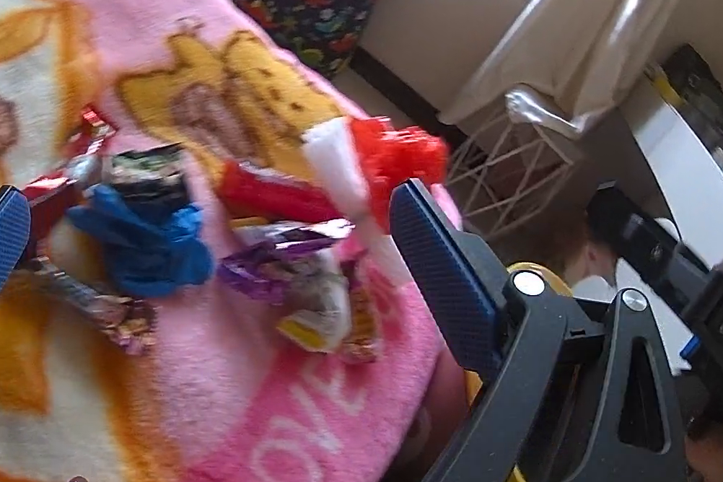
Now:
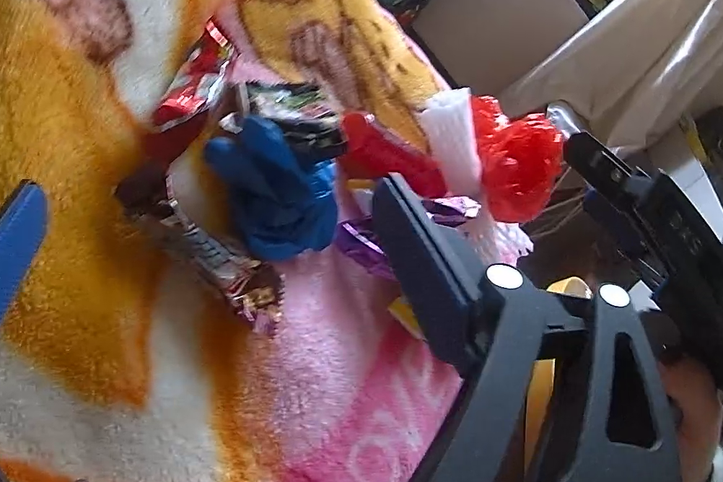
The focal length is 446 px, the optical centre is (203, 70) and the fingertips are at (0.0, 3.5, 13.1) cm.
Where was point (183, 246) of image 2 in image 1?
[56, 290]
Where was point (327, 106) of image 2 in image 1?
[179, 165]
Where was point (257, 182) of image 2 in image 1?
[113, 236]
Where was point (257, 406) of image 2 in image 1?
[150, 416]
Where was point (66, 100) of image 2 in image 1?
out of view
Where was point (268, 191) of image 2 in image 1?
[126, 242]
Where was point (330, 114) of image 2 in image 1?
[176, 172]
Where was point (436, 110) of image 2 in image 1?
[312, 143]
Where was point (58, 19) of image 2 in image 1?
out of view
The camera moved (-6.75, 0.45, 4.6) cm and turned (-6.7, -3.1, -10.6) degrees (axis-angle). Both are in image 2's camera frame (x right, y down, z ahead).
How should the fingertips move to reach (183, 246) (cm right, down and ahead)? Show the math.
Same point in image 1: (56, 290)
Lens distortion: too large to triangulate
Depth ≈ 15.7 cm
Right of the camera ≈ -0.8 cm
Down from the camera ≈ 6.6 cm
From the fingertips = (right, down, depth) - fingertips = (-0.8, 6.6, 15.7) - (0.0, 3.5, 13.1) = (-0.8, 3.1, 2.6) cm
Between the fingers? no
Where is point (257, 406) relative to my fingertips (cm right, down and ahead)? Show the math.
Same point in image 1: (150, 416)
Lens distortion: too large to triangulate
Depth ≈ 14.1 cm
Right of the camera ≈ 2.2 cm
Down from the camera ≈ 13.6 cm
From the fingertips = (right, down, depth) - fingertips = (2.2, 13.6, 14.1) - (0.0, 3.5, 13.1) = (2.2, 10.1, 1.0) cm
Between the fingers? no
